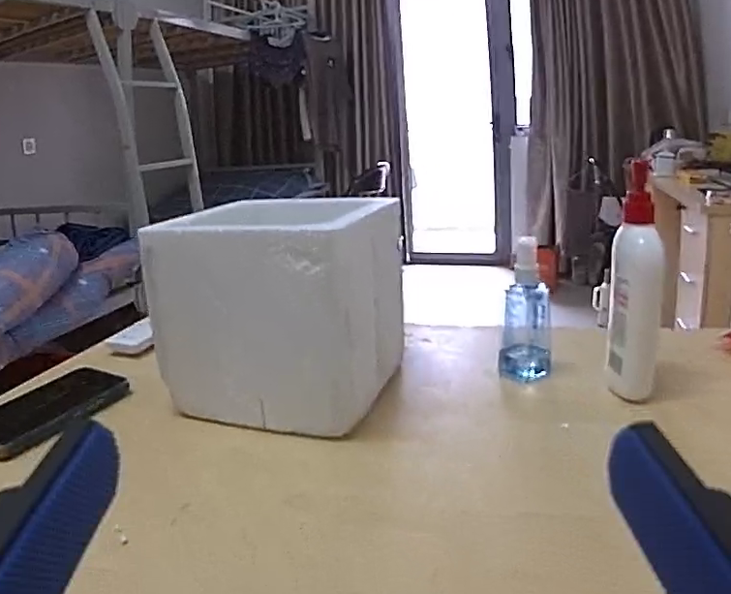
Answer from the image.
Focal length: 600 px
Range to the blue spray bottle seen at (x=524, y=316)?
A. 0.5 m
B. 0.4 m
A.
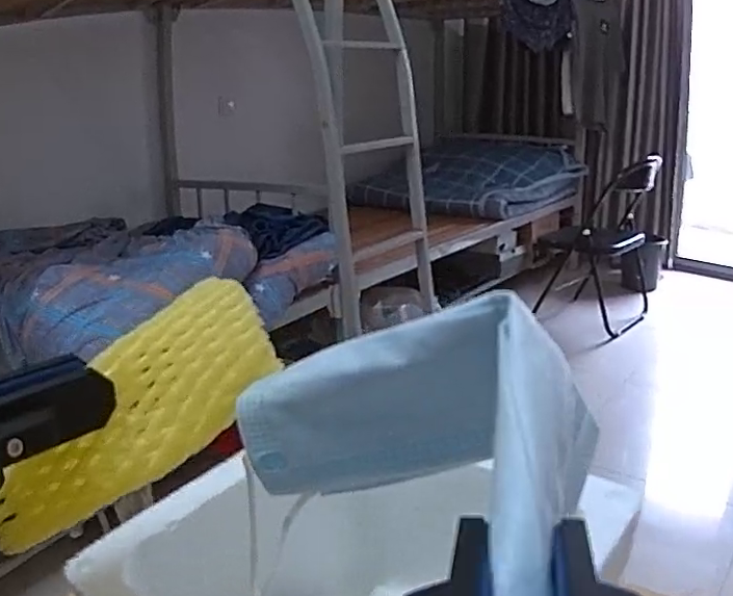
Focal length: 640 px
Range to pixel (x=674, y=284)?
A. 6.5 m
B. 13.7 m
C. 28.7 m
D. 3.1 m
D.
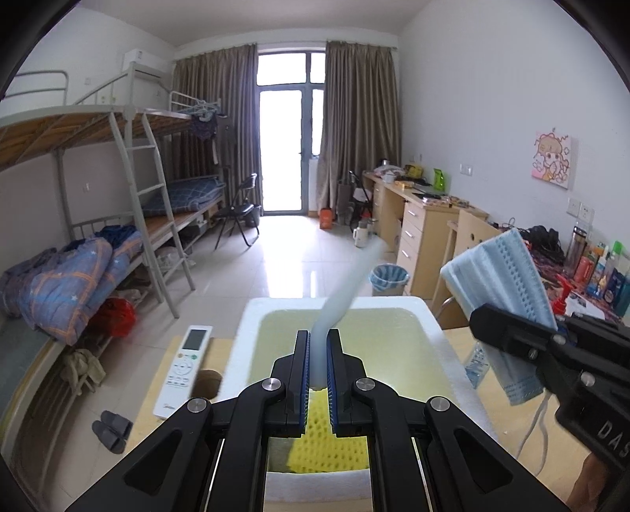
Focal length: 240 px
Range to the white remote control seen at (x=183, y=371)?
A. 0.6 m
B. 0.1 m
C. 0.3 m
C.
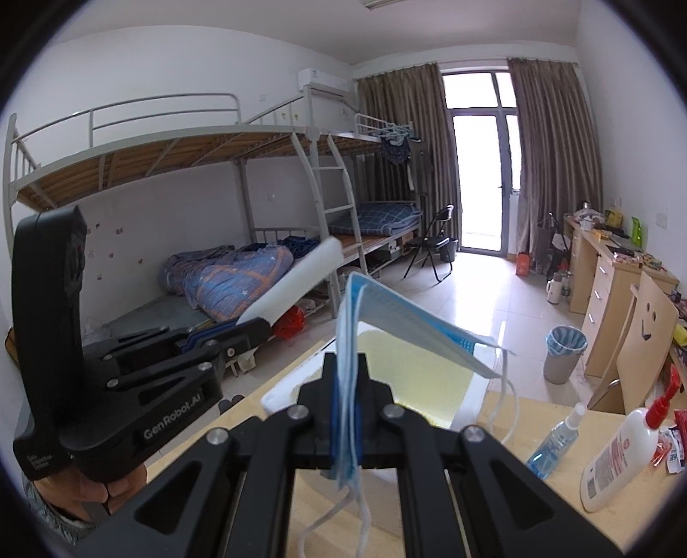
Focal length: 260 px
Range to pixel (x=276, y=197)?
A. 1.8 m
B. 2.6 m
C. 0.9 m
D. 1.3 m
B.
